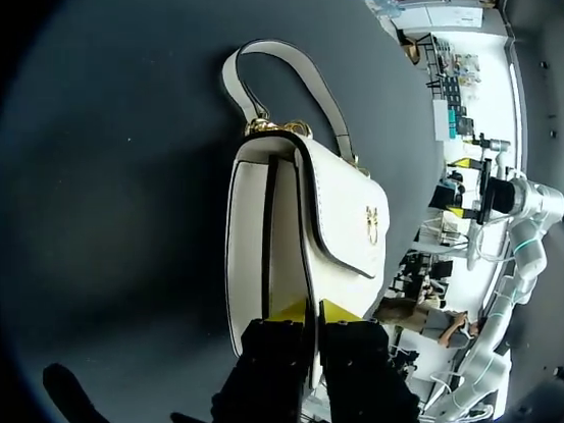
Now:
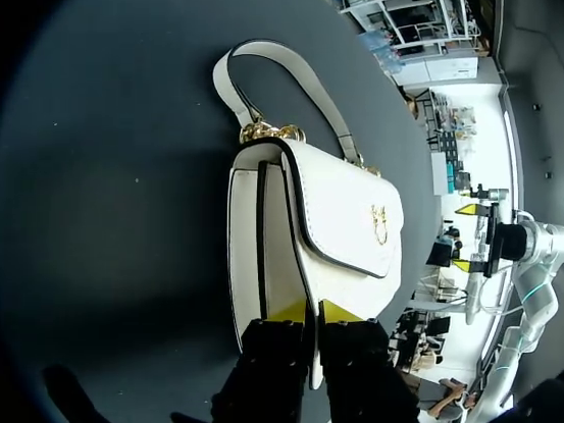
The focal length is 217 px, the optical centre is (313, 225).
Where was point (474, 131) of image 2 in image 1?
[478, 79]
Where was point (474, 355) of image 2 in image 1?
[477, 301]
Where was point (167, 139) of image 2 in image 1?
[225, 132]
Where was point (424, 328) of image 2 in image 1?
[428, 271]
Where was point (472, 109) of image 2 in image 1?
[476, 57]
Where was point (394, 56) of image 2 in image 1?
[393, 1]
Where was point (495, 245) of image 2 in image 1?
[487, 196]
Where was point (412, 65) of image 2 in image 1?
[412, 10]
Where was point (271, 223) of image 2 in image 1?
moved
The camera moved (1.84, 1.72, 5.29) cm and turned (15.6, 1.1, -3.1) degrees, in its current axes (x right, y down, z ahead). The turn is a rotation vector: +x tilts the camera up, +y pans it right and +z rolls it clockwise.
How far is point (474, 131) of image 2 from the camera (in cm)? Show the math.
Same point in image 1: (478, 79)
Lens distortion: too large to triangulate
Estimated depth ≈ 351.4 cm
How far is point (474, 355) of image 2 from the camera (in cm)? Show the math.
Same point in image 1: (477, 301)
Lens distortion: too large to triangulate
Estimated depth ≈ 345.2 cm
